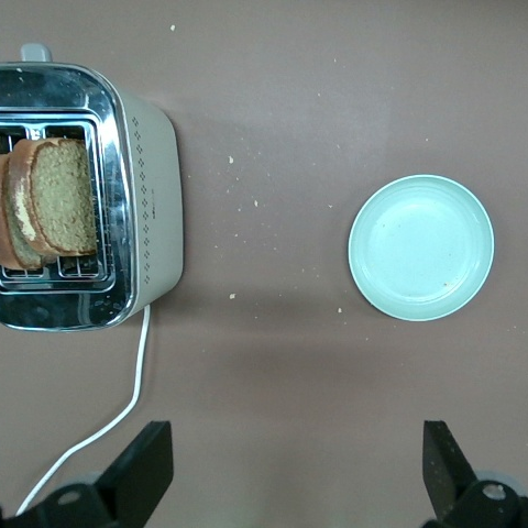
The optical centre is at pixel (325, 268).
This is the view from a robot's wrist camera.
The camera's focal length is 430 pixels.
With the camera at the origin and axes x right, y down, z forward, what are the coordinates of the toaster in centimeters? -25.6, -15.0, 37.1
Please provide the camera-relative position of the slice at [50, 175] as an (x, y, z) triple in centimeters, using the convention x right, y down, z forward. -23.8, -8.1, 36.4
